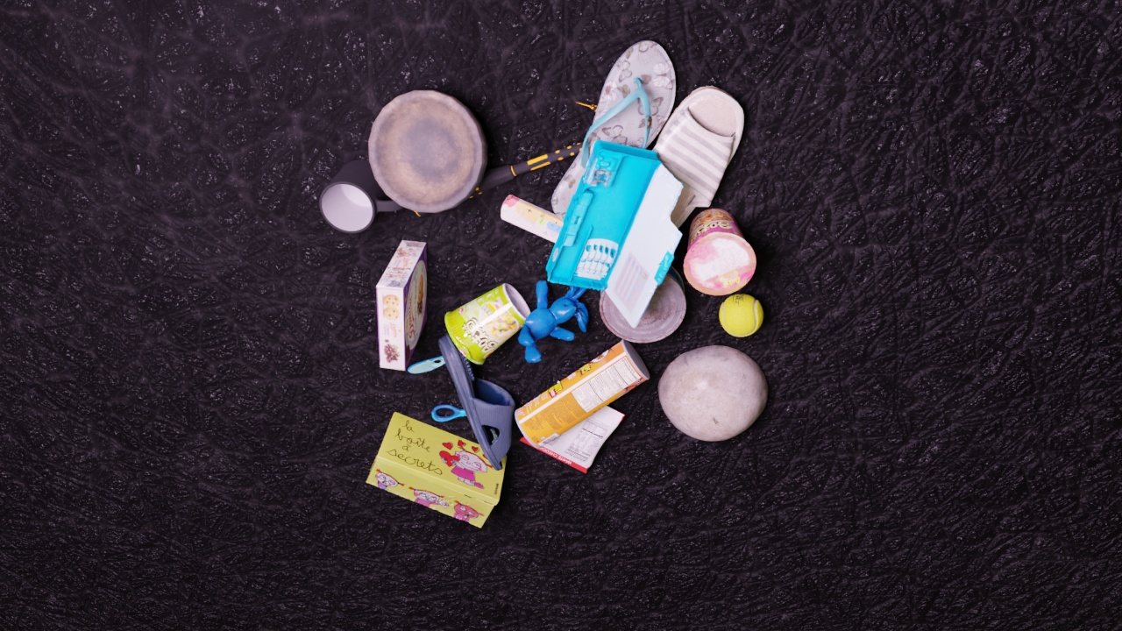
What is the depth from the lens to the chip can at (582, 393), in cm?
129.6
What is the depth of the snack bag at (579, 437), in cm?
137.9
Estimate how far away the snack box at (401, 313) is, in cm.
120.9
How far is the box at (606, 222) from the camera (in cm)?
110.9
